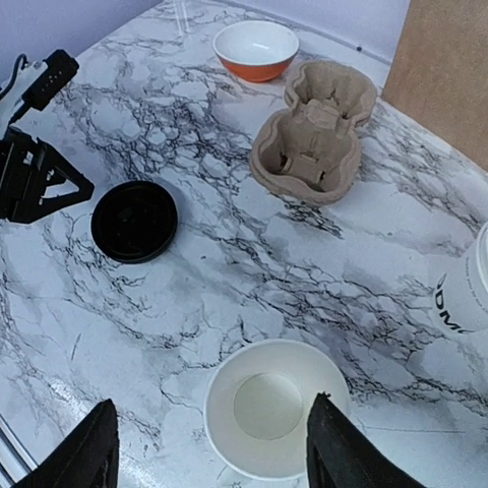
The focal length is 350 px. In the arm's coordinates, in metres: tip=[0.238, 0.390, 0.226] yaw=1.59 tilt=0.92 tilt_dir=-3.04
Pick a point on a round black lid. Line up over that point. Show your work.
Round black lid: at (134, 218)
Spot straight below the gripper: (238, 407)
Gap right in the image ~ -0.103 m
Gap up in the image ~ 0.193 m
Image right, in the arm's axes = (cos(yaw), sin(yaw)) = (cos(1.59), sin(1.59)) = (-0.019, 1.000)
Image up, in the arm's axes = (-sin(yaw), cos(yaw)) = (-1.000, -0.019)
Move = gap right * image right + gap up * image up = -0.103 * (-0.019, 1.000) + 0.193 * (-1.000, -0.019) = (-0.191, -0.107) m
New position = tip + move = (0.238, 0.390) + (-0.191, -0.107) = (0.047, 0.283) m
Length of the move = sqrt((-0.191)**2 + (-0.107)**2) = 0.219 m
Lined up before the move (within 0.02 m)? 0.219 >= 0.02, so no
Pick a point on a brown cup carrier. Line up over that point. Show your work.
Brown cup carrier: at (306, 153)
Spot straight below the gripper: (238, 407)
Gap right in the image ~ 0.088 m
Gap up in the image ~ 0.257 m
Image right, in the arm's axes = (cos(yaw), sin(yaw)) = (cos(1.59), sin(1.59)) = (-0.019, 1.000)
Image up, in the arm's axes = (-sin(yaw), cos(yaw)) = (-1.000, -0.019)
Move = gap right * image right + gap up * image up = 0.088 * (-0.019, 1.000) + 0.257 * (-1.000, -0.019) = (-0.259, 0.083) m
New position = tip + move = (0.238, 0.390) + (-0.259, 0.083) = (-0.021, 0.473) m
Length of the move = sqrt((-0.259)**2 + 0.083**2) = 0.272 m
Lined up before the move (within 0.02 m)? 0.272 >= 0.02, so no
